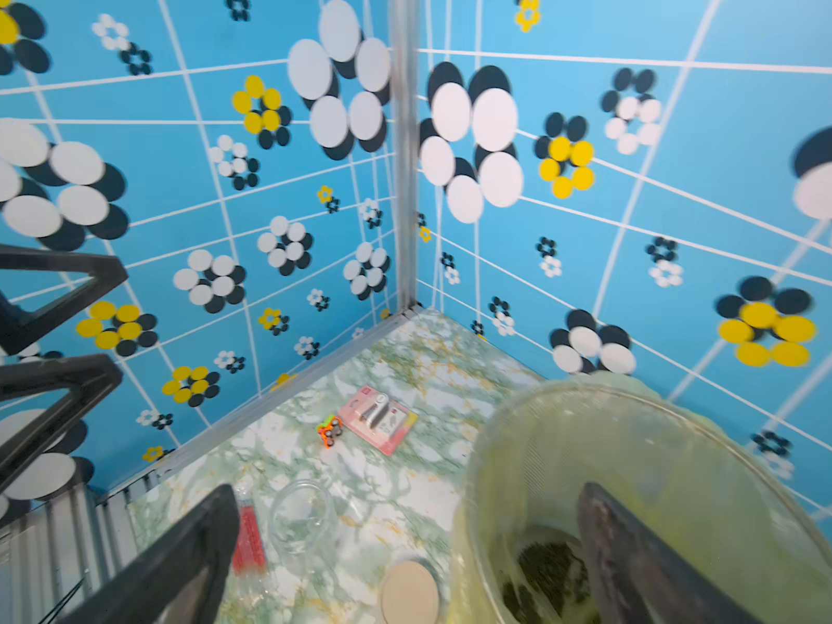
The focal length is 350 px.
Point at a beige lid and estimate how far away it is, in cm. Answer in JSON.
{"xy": [407, 594], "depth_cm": 45.2}
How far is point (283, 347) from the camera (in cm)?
76.5
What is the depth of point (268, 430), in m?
0.651
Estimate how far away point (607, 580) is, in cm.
8.0
